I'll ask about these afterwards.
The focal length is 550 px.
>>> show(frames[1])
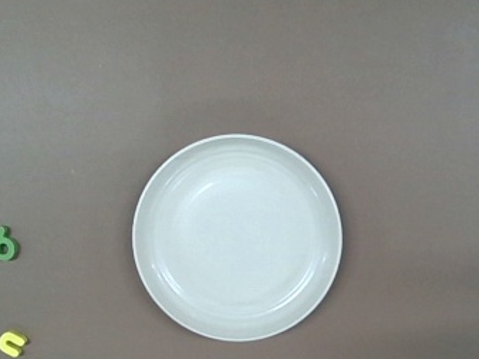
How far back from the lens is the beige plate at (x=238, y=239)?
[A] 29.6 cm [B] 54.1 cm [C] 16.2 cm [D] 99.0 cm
B
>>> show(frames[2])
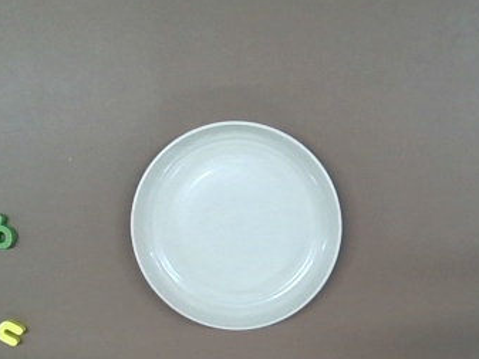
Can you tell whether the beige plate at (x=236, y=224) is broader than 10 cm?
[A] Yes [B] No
A
